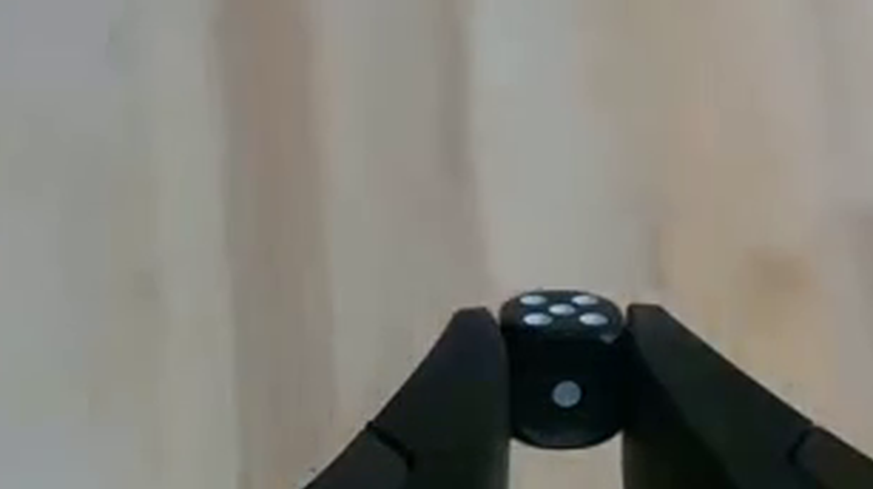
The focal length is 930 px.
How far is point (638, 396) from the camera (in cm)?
9.5
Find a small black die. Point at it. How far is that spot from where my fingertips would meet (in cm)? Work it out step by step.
Where the fingertips would meet: pixel (584, 362), depth ≈ 10.9 cm
Small black die: pixel (561, 373), depth ≈ 10.0 cm
Forward = object depth - fingertip depth = 10.0 - 10.9 = -0.9 cm
Right of the fingertips ≈ -0.3 cm
Down from the fingertips ≈ 0.0 cm
Distance = √(forward² + right² + down²) = √((-0.9)² + (-0.3)² + 0.0²) = 0.9 cm
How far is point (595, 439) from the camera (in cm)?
10.2
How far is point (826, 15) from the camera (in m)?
0.284
